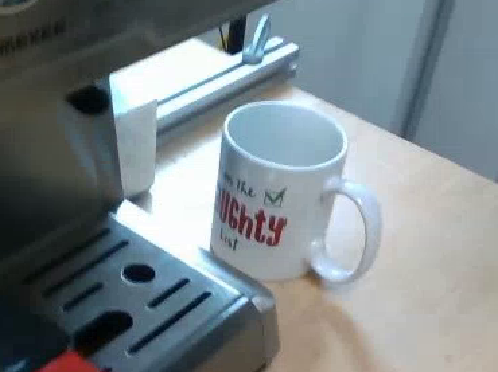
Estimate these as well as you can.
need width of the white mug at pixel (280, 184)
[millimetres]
103 mm.
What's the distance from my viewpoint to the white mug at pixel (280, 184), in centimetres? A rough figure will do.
50 cm.
